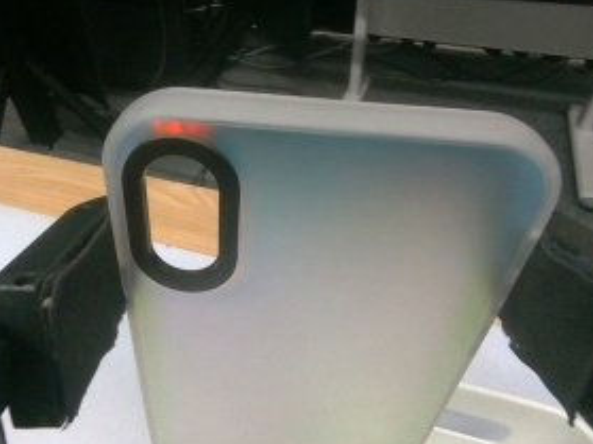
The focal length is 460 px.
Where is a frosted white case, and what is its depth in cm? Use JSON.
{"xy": [319, 283], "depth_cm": 7.9}
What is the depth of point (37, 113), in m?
1.51
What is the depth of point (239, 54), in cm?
202.9
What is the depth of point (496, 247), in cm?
7.3
